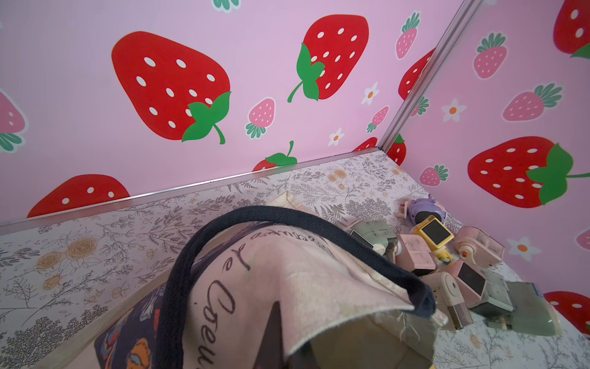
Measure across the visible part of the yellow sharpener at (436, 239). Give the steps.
Actual size: about 5.4 cm
Opposite edges: (429, 247), (447, 229)
Apparent size = sqrt((447 - 429)^2 + (247 - 229)^2) = 25 px
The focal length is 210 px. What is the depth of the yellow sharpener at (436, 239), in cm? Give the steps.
Depth = focal length * actual size / apparent size = 210 * 5.4 / 25 = 45.4 cm
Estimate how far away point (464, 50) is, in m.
0.551
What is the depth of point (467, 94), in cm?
56.8
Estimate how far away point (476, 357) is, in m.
0.366
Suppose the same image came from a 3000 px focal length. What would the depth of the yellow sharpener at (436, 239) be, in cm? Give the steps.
Depth = focal length * actual size / apparent size = 3000 * 5.4 / 25 = 648.0 cm
